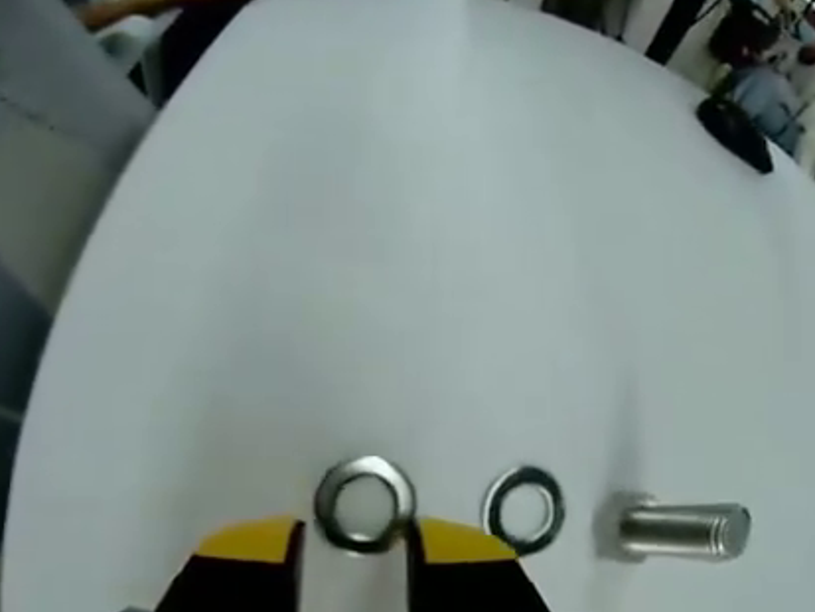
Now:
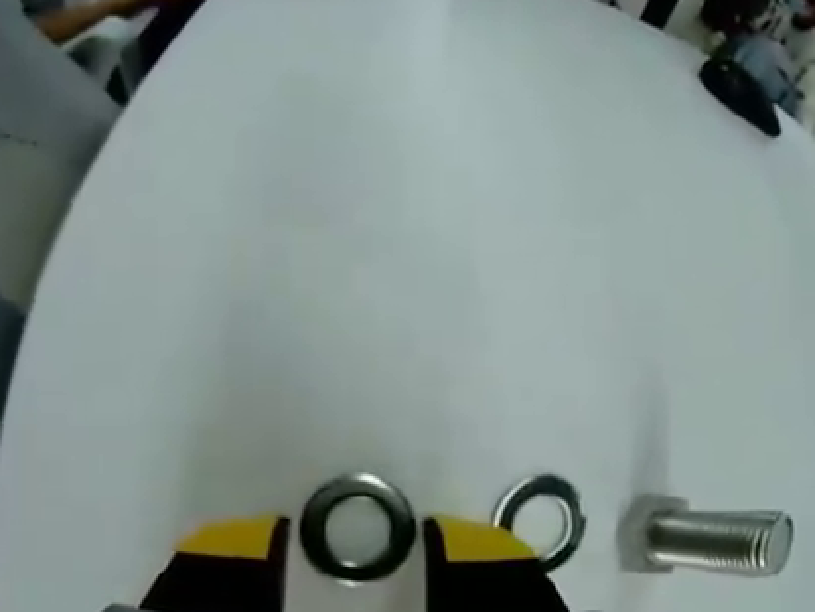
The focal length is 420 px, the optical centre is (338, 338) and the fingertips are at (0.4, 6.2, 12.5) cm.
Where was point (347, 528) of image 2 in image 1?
[356, 504]
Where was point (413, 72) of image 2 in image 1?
[429, 100]
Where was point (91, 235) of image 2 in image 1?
[125, 236]
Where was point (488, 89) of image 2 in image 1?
[497, 121]
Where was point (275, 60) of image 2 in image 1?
[303, 81]
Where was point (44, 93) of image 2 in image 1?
[83, 91]
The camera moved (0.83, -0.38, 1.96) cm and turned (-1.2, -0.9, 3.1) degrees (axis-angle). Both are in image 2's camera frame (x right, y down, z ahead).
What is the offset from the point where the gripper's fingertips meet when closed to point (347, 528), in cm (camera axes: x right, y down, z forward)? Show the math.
Match in image 1: (356, 504)
Lens distortion: too large to triangulate
Depth by eye ≈ 12.0 cm
Right of the camera ≈ 0.3 cm
Down from the camera ≈ 5.8 cm
Offset = (right, down, depth) − fingertips = (0.3, 5.8, 12.0) − (0.4, 6.2, 12.5) = (-0.1, -0.4, -0.5) cm
Would the fingertips close on that exact spot? yes
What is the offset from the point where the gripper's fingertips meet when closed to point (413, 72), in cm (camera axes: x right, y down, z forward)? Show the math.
Match in image 1: (429, 100)
Lens distortion: too large to triangulate
Depth by eye ≈ 18.2 cm
Right of the camera ≈ 3.9 cm
Down from the camera ≈ -13.7 cm
Offset = (right, down, depth) − fingertips = (3.9, -13.7, 18.2) − (0.4, 6.2, 12.5) = (3.5, -19.9, 5.7) cm
Would the fingertips close on that exact spot? no
